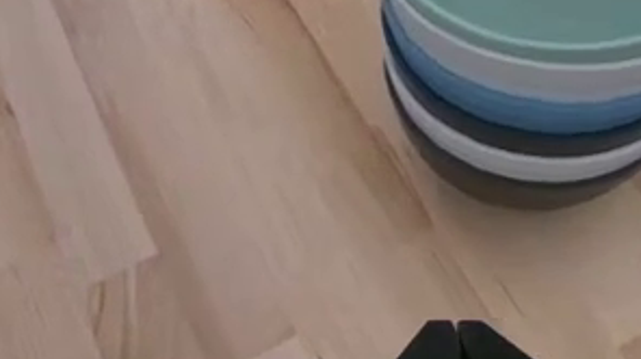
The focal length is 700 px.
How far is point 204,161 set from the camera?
0.419 meters

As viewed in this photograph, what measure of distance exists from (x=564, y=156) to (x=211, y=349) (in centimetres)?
19.9

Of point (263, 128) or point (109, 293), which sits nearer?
point (109, 293)

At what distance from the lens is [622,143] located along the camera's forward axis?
0.278 metres

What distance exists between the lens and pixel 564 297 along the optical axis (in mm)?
350

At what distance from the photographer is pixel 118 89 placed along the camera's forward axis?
0.452 metres

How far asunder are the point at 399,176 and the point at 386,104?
50mm

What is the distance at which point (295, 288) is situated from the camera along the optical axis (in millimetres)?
371

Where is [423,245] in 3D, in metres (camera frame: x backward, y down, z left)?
(-0.374, 0.036, -0.056)

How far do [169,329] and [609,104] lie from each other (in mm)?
241

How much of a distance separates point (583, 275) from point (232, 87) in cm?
23.5

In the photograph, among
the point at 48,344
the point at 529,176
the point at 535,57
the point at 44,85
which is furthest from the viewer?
the point at 44,85

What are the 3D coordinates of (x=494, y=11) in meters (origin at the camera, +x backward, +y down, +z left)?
(-0.318, -0.076, -0.080)

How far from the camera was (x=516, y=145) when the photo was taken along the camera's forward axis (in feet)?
0.926

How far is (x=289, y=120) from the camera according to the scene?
0.426 metres

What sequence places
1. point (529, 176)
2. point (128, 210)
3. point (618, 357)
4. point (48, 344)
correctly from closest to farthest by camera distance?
point (529, 176) → point (618, 357) → point (48, 344) → point (128, 210)

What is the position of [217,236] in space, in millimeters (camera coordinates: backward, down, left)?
(-392, 32, 55)

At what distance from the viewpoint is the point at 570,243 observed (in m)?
0.365

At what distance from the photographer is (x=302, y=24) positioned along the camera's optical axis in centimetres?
46.3

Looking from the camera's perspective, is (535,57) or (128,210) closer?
(535,57)

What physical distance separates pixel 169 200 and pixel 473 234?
17.1 cm

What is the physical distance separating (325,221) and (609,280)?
0.509ft

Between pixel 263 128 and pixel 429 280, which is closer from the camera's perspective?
pixel 429 280
